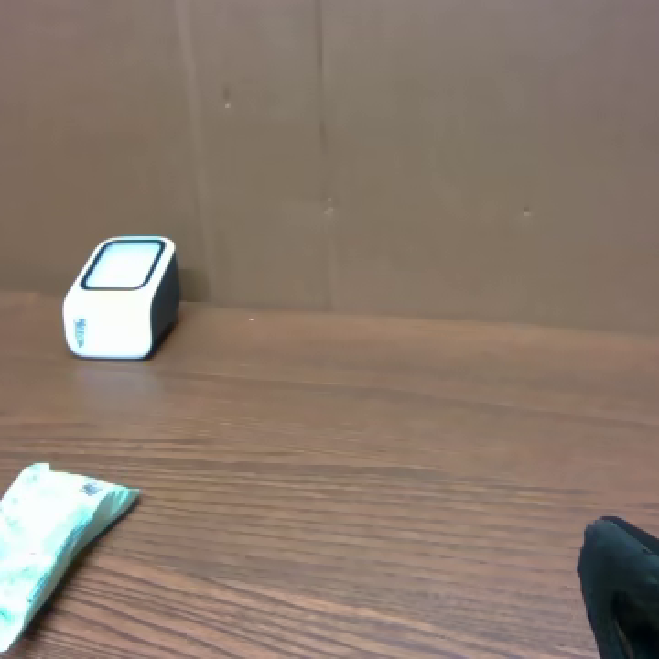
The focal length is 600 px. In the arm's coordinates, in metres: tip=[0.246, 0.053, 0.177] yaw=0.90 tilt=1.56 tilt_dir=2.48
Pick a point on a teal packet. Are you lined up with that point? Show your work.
Teal packet: pixel (57, 522)
Going straight down, the gripper lands: below the picture
Error right in the picture ≈ -0.146 m
Error up in the picture ≈ 0.183 m
Picture right, in the arm's axes = (cos(yaw), sin(yaw)) = (cos(0.90), sin(0.90)) = (0.622, 0.783)
Picture up, in the arm's axes = (-sin(yaw), cos(yaw)) = (-0.783, 0.622)
Move = error right × picture right + error up × picture up = -0.146 × (0.622, 0.783) + 0.183 × (-0.783, 0.622) = (-0.234, 0.000) m
Target = tip + move = (0.246, 0.053) + (-0.234, 0.000) = (0.012, 0.053) m
Length of the move = √((-0.234)² + 0.000²) = 0.234 m
Lined up (within 0.02 m)? 0.234 ≥ 0.02, so no
